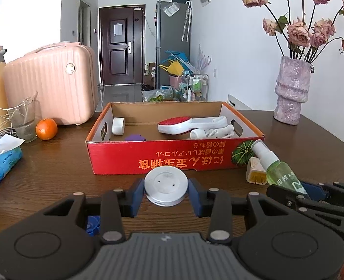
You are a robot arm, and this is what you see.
How far apart, point to point, are the round white disc @ (166, 185) and the red cardboard box @ (158, 156) (meters)? Digits only.
Answer:
0.168
Give the depth of pixel (122, 28) relative to the camera. (Unit: meters) Digits only.
Answer:
3.910
Identify whichever of the round white disc @ (166, 185) and the red cardboard box @ (158, 156) lies farther from the camera.
Answer:
red cardboard box
Is the separation between the white handled gadget @ (212, 132) and the camera under 0.2 m?
Answer:
no
